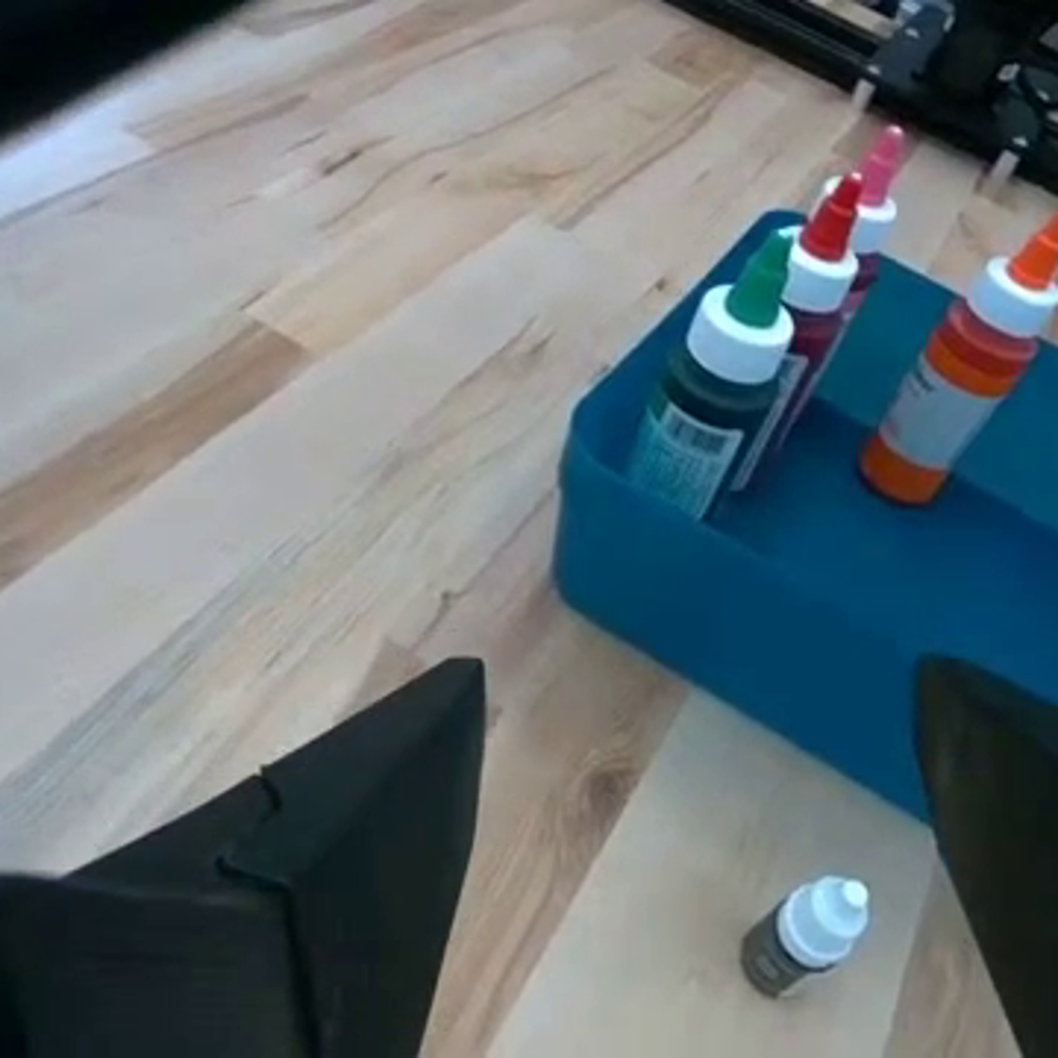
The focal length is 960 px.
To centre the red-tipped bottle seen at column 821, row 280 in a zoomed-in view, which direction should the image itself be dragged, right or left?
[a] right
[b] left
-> b
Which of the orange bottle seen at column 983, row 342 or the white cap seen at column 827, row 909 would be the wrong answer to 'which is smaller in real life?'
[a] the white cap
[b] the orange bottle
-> b
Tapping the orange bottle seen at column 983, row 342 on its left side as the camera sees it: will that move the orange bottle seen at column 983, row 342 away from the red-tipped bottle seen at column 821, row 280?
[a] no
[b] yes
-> b
